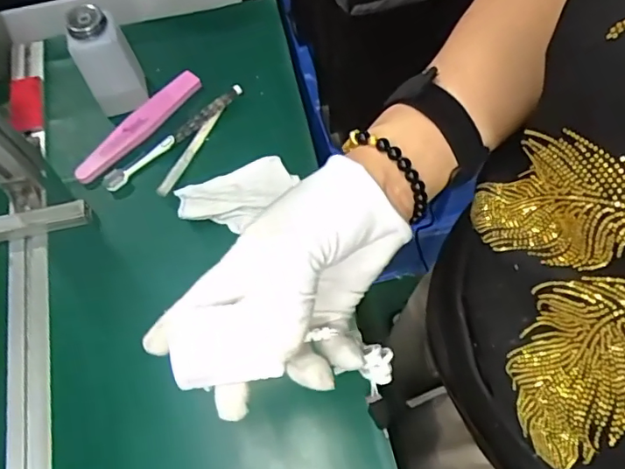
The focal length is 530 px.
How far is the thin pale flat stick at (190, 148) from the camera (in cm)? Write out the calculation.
Opposite edges: (220, 110), (159, 195)
Real size parallel to the image plane ≈ 11.6 cm
Size in the image = √((220 - 159)² + (195 - 110)²) = 105 px
Distance = focal length × real size / size in the image = 530 × 11.6 / 105 = 58.6 cm
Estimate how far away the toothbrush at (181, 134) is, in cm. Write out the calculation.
Opposite edges: (105, 187), (240, 86)
Real size parallel to the image plane ≈ 18.7 cm
Size in the image = √((240 - 105)² + (187 - 86)²) = 169 px
Distance = focal length × real size / size in the image = 530 × 18.7 / 169 = 58.6 cm
